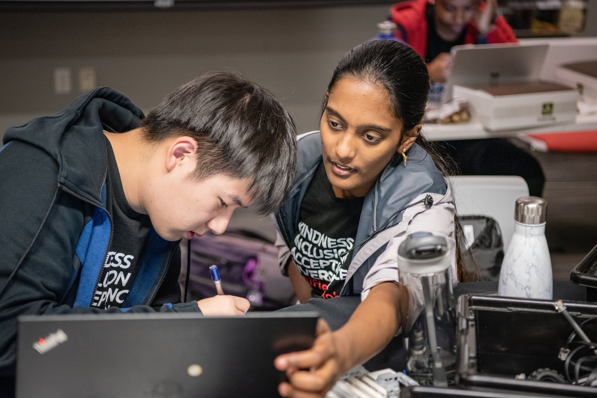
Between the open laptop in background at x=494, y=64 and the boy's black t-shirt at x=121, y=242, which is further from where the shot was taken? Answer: open laptop in background
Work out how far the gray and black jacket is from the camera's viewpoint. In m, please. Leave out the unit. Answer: 1.62
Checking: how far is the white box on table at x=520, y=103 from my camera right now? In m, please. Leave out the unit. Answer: 2.43
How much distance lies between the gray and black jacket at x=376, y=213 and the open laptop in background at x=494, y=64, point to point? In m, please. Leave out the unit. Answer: 1.16
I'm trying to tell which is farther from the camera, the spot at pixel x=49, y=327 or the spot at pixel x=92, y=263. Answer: spot at pixel x=92, y=263
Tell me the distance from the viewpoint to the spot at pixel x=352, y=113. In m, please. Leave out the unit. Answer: 1.58
